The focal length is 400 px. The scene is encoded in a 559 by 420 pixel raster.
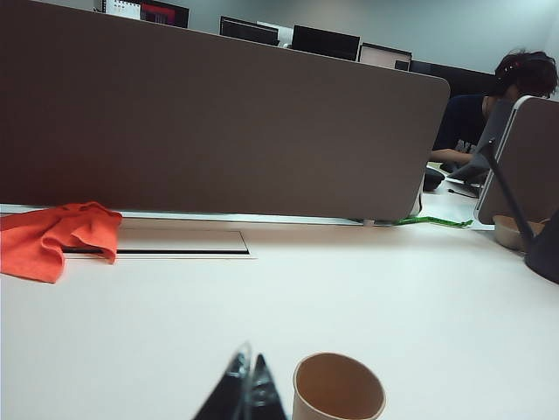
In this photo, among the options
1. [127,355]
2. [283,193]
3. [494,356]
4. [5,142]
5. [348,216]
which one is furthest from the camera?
[348,216]

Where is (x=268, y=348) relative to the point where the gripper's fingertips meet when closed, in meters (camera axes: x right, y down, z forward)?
(-0.013, 0.131, 0.393)

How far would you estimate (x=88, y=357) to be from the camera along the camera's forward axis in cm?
42.8

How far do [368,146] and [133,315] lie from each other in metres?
0.556

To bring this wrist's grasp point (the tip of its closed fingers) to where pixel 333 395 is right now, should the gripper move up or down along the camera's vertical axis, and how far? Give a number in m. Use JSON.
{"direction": "down", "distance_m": 0.129}

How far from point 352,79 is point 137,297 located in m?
0.536

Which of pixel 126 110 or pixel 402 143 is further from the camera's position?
pixel 402 143

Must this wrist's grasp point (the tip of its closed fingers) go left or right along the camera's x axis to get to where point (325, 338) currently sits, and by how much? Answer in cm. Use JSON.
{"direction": "right", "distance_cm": 6.0}

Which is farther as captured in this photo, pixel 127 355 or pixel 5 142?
pixel 5 142

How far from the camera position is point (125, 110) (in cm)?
66.3

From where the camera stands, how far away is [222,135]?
72.7cm

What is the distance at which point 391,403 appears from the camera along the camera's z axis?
441mm

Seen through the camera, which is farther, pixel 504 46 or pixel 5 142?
pixel 504 46

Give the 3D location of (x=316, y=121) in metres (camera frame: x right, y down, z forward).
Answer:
(0.057, -0.174, 0.769)

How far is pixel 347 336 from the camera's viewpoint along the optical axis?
538mm

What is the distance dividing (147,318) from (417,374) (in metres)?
0.344

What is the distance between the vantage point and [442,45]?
4341 mm

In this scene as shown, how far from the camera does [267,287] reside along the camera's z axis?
617 mm

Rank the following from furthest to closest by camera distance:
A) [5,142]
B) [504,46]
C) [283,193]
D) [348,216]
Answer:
[504,46] > [348,216] > [283,193] > [5,142]

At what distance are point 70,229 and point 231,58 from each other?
0.383 metres

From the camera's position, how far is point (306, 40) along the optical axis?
370.5 cm

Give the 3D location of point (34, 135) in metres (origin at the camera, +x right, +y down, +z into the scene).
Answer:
(-0.405, -0.122, 0.639)

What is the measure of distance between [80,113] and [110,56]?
0.340 feet

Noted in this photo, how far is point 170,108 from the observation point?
0.682 metres

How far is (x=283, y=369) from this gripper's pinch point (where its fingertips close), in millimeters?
393

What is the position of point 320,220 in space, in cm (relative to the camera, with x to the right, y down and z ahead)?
(7.9, 2.1, 92.2)

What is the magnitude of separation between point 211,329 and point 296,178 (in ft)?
1.293
